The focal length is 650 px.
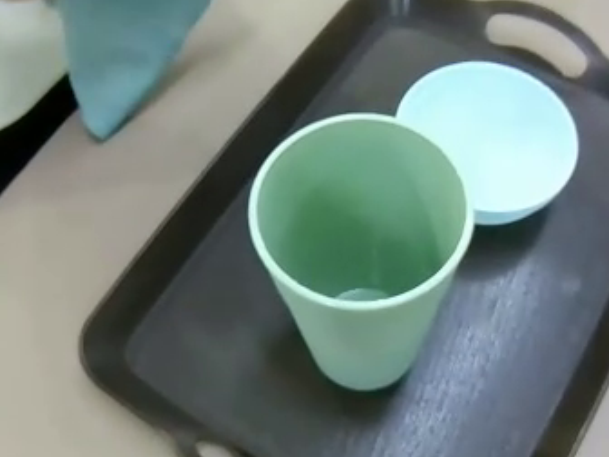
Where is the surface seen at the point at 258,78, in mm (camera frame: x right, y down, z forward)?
(-35, -115, 493)

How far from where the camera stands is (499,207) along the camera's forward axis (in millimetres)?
375

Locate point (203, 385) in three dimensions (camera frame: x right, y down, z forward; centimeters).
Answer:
(-6.1, 9.4, 38.3)

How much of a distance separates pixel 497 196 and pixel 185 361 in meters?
0.216

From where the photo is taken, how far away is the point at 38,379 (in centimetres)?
39.2

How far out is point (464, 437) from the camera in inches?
13.97

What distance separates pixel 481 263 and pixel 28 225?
12.49 inches

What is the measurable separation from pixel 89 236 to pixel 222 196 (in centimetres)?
9.8

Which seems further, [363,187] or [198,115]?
[198,115]

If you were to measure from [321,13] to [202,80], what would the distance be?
4.53 inches

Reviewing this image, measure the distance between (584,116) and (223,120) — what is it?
0.268 m

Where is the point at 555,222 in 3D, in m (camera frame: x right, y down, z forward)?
(0.167, -0.007, 0.415)

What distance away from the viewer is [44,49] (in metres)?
0.521

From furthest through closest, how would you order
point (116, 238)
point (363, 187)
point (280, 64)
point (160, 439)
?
point (280, 64) → point (116, 238) → point (160, 439) → point (363, 187)

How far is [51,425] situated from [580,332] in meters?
0.337

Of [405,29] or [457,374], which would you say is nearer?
[457,374]

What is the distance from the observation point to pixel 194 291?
0.412 meters

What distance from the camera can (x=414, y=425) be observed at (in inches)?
14.22

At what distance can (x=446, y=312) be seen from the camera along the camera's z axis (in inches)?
15.39

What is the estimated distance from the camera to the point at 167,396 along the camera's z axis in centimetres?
38.2

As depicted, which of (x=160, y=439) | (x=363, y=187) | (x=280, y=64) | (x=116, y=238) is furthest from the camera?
(x=280, y=64)

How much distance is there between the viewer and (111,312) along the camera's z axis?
15.54 inches
